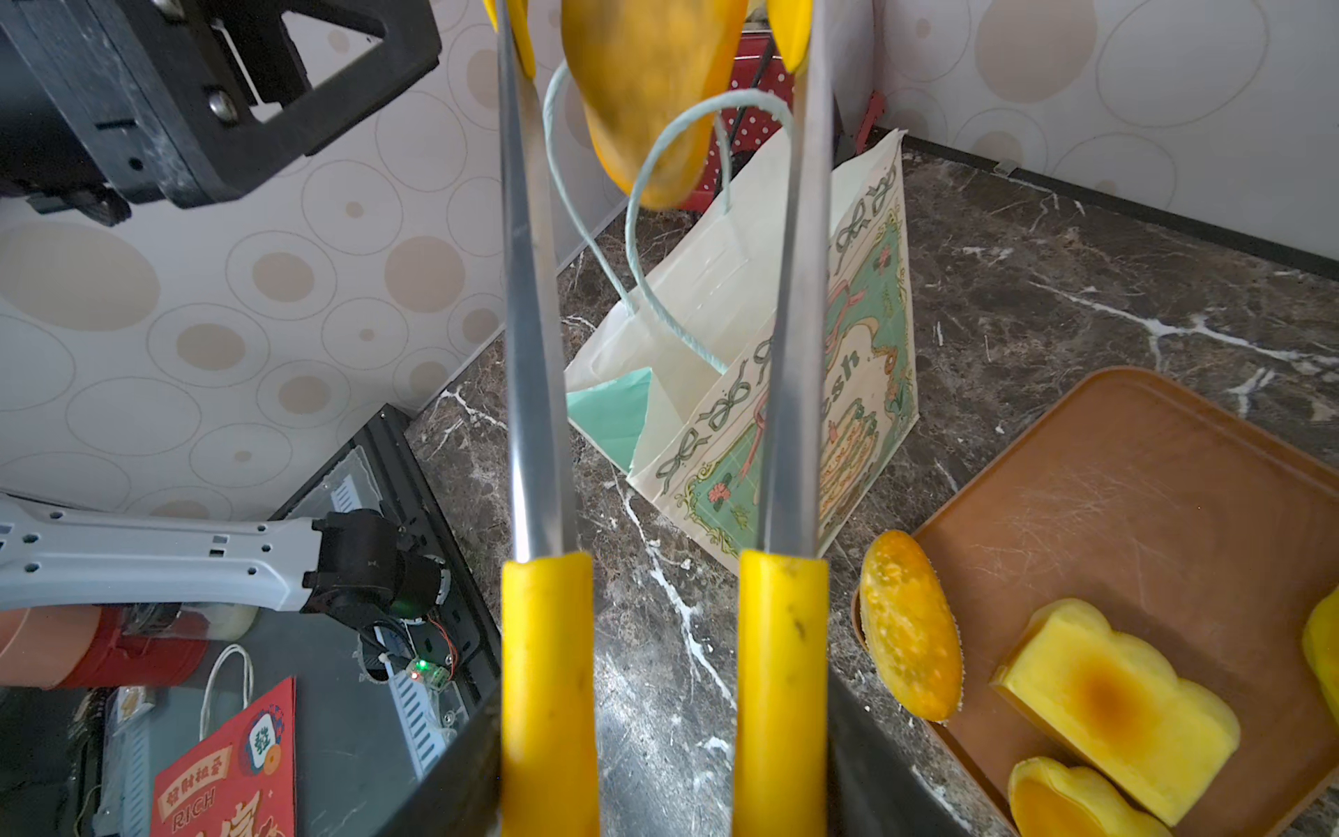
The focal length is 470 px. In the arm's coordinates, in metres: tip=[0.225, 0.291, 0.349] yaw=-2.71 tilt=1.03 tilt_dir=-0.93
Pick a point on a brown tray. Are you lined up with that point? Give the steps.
Brown tray: at (1146, 507)
Where the gripper would land if it went straight down: (670, 683)
Error right in the image: about 0.256 m
Error up in the image: about 0.119 m
Image right, in the arm's axes = (cos(yaw), sin(yaw)) = (cos(-2.71), sin(-2.71)) = (-0.908, -0.418)
Image up, in the arm's axes = (-sin(yaw), cos(yaw)) = (0.418, -0.908)
Move = error right * image right + error up * image up = 0.256 * (-0.908, -0.418) + 0.119 * (0.418, -0.908) = (-0.183, -0.215) m
New position = tip + move = (0.225, 0.291) + (-0.183, -0.215) = (0.042, 0.076) m
Distance to move = sqrt((-0.183)^2 + (-0.215)^2) = 0.282 m
Lined up (within 0.02 m)? 0.282 >= 0.02, so no
